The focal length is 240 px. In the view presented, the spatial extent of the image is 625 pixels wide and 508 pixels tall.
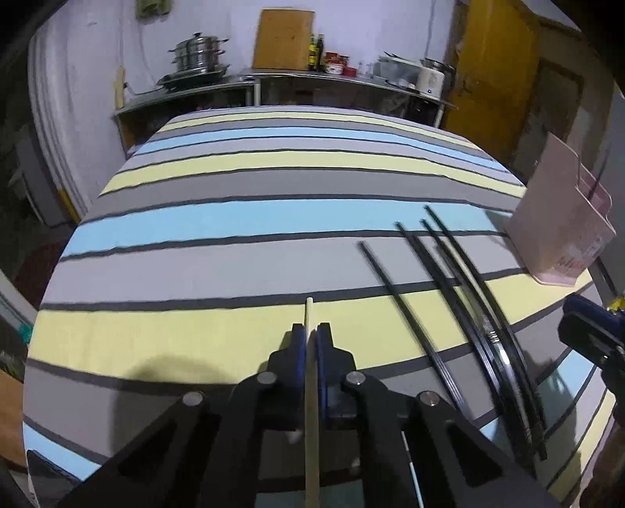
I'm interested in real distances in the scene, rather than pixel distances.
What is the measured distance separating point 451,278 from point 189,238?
0.660ft

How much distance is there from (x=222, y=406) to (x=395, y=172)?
0.916 ft

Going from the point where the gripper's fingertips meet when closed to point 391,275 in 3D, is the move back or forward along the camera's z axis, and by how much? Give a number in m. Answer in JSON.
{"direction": "forward", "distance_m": 0.028}

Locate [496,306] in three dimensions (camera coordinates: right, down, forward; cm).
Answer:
(14.6, 3.0, 14.5)

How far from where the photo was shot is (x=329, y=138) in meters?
0.307

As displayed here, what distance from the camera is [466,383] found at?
0.365 ft

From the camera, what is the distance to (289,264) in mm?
157

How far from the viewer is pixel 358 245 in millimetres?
173

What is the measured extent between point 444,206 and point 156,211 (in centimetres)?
28.6

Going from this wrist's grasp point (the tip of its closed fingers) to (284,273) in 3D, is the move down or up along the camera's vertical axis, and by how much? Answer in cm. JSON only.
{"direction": "up", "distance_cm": 3.1}

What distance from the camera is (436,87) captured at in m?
0.861

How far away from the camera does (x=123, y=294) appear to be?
0.422 ft

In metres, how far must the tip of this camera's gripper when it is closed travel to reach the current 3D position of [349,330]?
0.023

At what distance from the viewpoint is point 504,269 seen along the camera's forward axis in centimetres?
17.3

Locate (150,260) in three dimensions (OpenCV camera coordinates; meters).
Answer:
(-0.116, -0.005, 0.148)

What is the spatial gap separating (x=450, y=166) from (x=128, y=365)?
441 mm

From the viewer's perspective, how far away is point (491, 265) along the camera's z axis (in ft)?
0.570

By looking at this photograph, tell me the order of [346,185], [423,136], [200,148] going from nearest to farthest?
[346,185]
[200,148]
[423,136]

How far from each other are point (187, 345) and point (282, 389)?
2.76 inches

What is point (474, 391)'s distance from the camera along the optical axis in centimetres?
10.7

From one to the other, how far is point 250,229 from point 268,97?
1.322 meters

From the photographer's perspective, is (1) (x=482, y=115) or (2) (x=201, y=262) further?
(1) (x=482, y=115)

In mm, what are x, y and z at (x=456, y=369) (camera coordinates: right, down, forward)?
(90, 62, 117)

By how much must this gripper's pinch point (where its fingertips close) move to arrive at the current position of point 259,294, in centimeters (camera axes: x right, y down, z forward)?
(-2.9, -1.9, 1.1)

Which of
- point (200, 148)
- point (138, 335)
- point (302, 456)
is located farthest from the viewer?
point (200, 148)

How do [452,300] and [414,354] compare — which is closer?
[414,354]

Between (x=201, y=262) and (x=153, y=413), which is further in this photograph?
(x=201, y=262)
